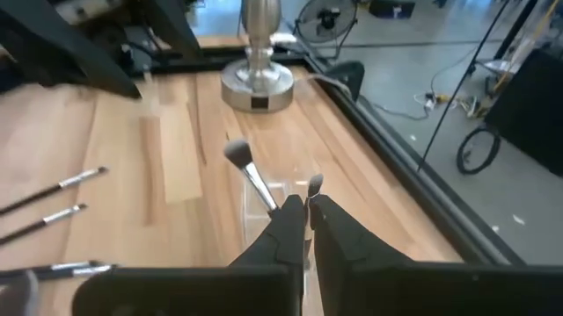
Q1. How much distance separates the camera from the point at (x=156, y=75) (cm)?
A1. 52.1

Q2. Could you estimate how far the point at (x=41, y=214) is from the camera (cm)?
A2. 29.5

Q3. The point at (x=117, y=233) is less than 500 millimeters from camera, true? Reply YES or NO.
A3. YES

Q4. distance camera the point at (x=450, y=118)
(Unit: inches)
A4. 82.9

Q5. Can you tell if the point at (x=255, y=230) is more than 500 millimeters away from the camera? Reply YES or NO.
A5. NO

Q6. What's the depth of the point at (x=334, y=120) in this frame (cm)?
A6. 46.8

